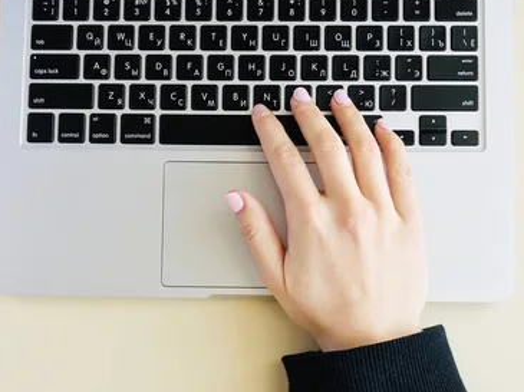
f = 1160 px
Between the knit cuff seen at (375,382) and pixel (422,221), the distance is 105 mm.
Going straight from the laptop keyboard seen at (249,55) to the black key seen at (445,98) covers 123 mm.
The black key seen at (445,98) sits 707 mm from the camera.
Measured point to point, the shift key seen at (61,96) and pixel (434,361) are 279 mm apart.
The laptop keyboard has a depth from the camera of 713 mm.
